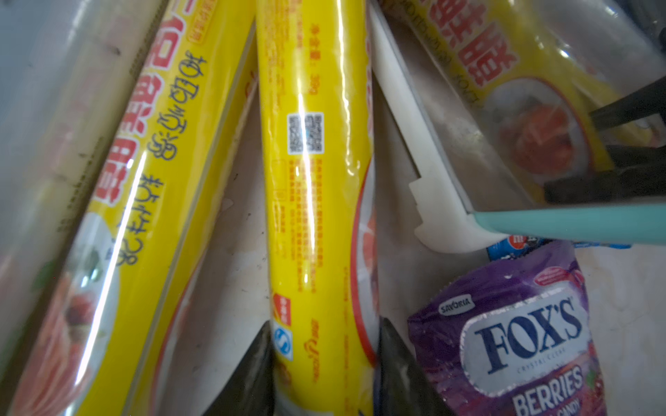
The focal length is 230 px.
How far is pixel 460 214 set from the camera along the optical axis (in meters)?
0.107

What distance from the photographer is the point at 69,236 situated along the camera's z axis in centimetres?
7.9

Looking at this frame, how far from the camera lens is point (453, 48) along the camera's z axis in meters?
0.103

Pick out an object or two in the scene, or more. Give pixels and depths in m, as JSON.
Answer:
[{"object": "yellow roll", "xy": [312, 162], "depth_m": 0.070}]

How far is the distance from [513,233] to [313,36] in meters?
0.106

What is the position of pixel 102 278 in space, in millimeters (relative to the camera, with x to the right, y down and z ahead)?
(-64, 21, 67)

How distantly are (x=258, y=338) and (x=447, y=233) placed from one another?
0.095 metres

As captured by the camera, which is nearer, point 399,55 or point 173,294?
point 173,294

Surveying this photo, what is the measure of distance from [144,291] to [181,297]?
1.3cm

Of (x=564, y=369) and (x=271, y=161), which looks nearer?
(x=271, y=161)

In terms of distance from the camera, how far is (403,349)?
0.070 metres

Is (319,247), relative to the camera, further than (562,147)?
No

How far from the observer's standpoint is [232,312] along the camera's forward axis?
0.373 ft

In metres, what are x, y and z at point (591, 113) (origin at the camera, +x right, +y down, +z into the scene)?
(0.096, -0.029, 0.083)

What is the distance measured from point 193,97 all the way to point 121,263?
0.174 ft

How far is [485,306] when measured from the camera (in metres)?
0.134

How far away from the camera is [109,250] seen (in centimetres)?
6.8

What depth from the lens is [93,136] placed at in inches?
3.14
